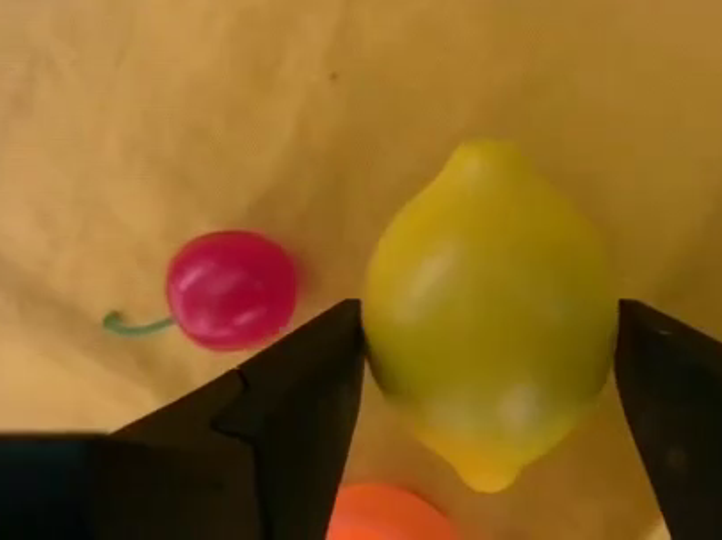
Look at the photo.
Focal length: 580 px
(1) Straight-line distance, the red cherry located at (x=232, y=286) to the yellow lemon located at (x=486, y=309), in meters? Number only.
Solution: 0.052
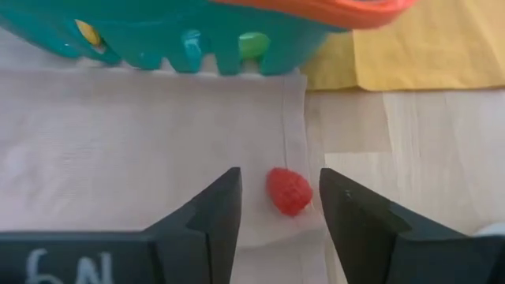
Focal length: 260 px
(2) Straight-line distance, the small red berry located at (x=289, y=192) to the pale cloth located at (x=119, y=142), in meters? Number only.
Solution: 0.106
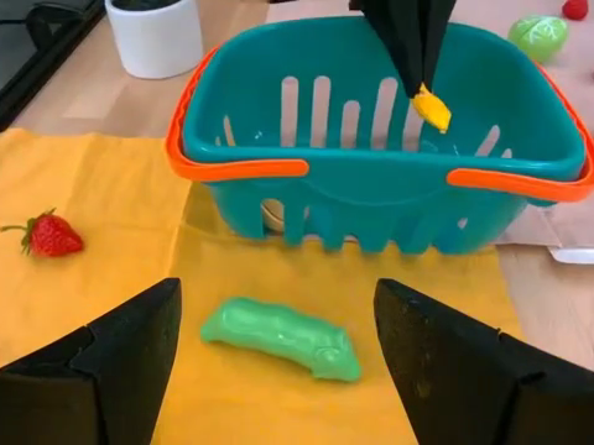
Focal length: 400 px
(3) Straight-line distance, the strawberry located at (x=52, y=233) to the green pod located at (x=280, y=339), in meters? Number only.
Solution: 0.173
